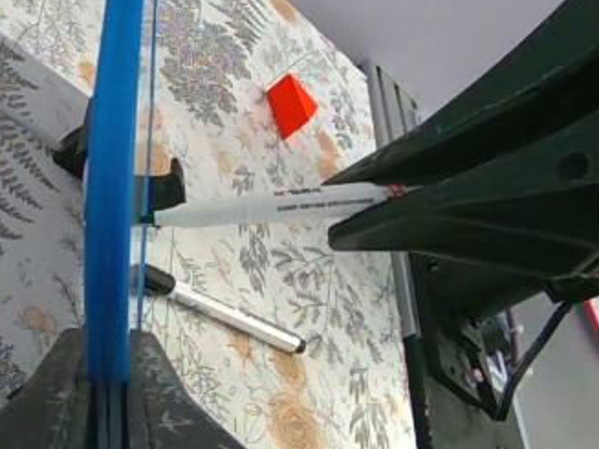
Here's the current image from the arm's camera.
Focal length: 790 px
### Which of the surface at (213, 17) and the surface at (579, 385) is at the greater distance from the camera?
Between the surface at (213, 17) and the surface at (579, 385), the more distant from the lens is the surface at (579, 385).

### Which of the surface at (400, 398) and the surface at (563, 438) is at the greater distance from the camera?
Between the surface at (400, 398) and the surface at (563, 438), the more distant from the lens is the surface at (563, 438).

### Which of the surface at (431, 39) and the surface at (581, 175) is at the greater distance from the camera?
Between the surface at (431, 39) and the surface at (581, 175), the more distant from the lens is the surface at (431, 39).

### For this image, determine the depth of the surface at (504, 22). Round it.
Along the camera's viewing axis, the surface at (504, 22) is 86cm out.

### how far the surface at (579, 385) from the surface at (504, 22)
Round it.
distance from the surface at (579, 385) to the surface at (504, 22) is roughly 36cm

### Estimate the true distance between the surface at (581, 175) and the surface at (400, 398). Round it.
From the surface at (581, 175) to the surface at (400, 398) it is 32cm.

